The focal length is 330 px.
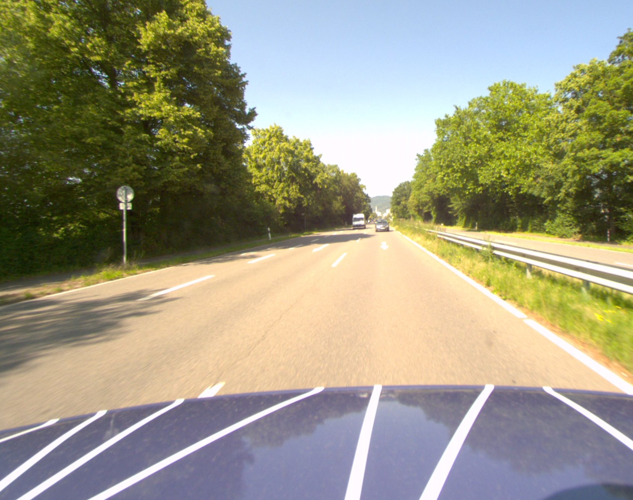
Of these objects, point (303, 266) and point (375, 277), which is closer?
point (375, 277)

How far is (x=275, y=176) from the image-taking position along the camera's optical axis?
1669 inches

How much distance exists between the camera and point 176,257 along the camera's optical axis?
2011cm

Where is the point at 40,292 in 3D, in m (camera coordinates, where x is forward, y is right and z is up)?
(11.08, -7.48, -1.11)

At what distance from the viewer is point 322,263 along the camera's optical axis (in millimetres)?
13140

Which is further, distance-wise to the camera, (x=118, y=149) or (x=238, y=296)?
(x=118, y=149)

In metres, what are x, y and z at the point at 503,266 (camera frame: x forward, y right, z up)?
(8.28, 5.14, -0.48)

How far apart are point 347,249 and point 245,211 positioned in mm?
16723

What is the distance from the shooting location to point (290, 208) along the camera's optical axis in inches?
1872

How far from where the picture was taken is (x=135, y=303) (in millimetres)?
8712

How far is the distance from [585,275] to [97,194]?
19101 millimetres

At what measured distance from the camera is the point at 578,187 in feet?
70.4

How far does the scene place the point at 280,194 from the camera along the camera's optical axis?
42.5 metres

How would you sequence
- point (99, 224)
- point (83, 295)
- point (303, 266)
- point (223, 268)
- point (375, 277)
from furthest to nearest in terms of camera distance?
point (99, 224)
point (223, 268)
point (303, 266)
point (83, 295)
point (375, 277)

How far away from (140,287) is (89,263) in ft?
24.9

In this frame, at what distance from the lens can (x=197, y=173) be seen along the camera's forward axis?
1909 centimetres

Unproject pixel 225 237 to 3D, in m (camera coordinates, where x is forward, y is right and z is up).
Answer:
(29.44, -7.13, 1.20)

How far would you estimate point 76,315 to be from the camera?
7.94 meters

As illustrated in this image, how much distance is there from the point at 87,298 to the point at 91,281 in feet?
8.62

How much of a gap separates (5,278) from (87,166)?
4.76 m

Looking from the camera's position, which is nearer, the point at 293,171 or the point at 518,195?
the point at 518,195

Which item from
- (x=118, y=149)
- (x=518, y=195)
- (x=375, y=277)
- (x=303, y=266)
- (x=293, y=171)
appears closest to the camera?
(x=375, y=277)

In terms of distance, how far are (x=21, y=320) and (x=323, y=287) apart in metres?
5.89
